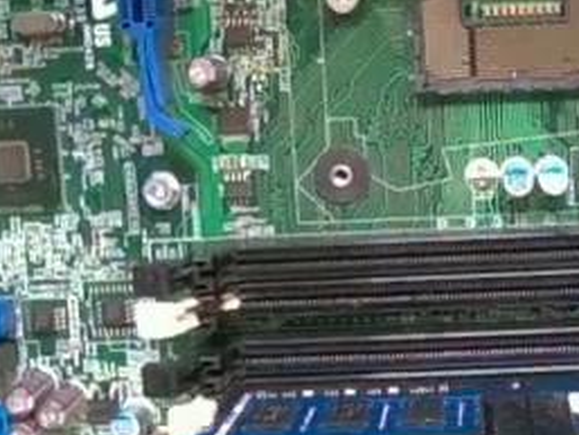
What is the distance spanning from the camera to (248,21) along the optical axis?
191mm

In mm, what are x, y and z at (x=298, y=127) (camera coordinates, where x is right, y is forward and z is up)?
(2, 192, 19)

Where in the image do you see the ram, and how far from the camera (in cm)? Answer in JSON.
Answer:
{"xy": [352, 415], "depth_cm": 18.2}

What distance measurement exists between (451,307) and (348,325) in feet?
0.075

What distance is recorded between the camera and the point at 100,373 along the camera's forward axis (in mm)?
211

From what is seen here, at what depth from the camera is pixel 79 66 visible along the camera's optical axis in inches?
7.90

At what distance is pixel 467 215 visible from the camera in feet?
0.615

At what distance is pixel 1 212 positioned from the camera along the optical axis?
0.684 feet

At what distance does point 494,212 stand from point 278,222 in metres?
0.047

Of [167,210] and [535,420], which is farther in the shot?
[167,210]

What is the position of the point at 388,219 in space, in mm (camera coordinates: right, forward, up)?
(21, 191, 0)

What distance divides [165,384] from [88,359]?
0.106 feet

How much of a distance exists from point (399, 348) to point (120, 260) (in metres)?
0.064

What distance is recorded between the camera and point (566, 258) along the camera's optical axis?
0.588 ft

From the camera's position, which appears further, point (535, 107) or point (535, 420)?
point (535, 107)

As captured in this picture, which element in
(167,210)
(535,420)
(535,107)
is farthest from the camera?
(167,210)

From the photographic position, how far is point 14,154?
0.206 m

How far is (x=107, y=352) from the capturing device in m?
0.210

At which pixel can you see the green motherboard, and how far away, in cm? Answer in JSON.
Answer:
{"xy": [352, 95], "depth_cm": 18.9}
